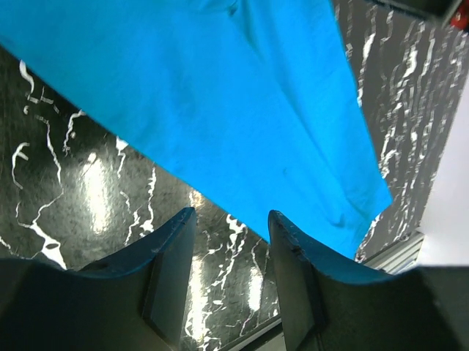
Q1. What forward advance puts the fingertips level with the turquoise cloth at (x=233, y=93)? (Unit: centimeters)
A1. 11.8 centimeters

